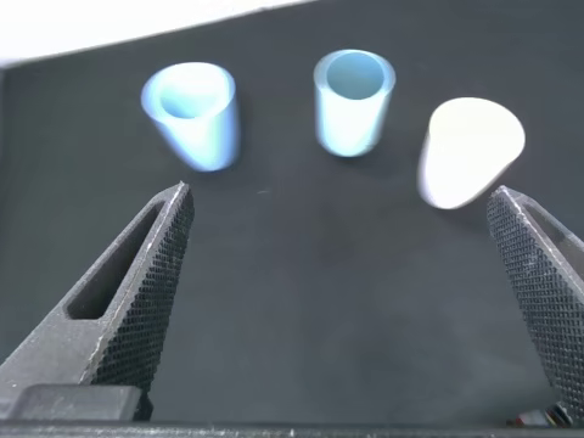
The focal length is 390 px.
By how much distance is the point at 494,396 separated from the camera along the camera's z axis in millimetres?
337

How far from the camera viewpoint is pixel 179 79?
1.340ft

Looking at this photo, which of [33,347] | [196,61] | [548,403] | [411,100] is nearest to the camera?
[33,347]

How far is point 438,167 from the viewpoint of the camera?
37.5 centimetres

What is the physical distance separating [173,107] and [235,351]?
0.256m

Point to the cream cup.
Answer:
[470, 149]

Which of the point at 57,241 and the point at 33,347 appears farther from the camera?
the point at 57,241

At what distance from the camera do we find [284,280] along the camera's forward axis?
1.307 feet

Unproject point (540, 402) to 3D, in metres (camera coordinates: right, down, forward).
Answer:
(0.217, 0.160, 0.334)

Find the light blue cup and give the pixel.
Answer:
(192,112)

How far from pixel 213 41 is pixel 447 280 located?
451 mm

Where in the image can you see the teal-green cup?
(353,101)

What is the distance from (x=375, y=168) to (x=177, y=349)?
28.5 centimetres

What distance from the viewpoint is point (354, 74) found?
1.379 feet

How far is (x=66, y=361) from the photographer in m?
0.068

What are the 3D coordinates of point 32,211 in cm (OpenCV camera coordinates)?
(-29.8, -0.9, 45.7)

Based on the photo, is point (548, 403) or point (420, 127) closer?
point (548, 403)

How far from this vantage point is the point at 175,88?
411 mm

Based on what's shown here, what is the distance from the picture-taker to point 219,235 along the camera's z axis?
0.426 meters

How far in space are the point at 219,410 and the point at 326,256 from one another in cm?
17.5
